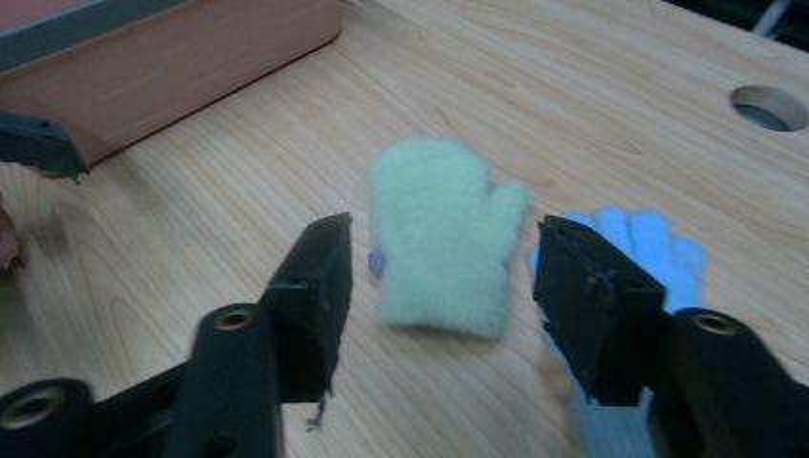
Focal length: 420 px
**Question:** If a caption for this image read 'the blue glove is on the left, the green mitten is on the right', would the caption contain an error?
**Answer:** Yes

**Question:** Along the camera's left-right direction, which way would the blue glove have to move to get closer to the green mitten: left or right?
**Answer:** Left

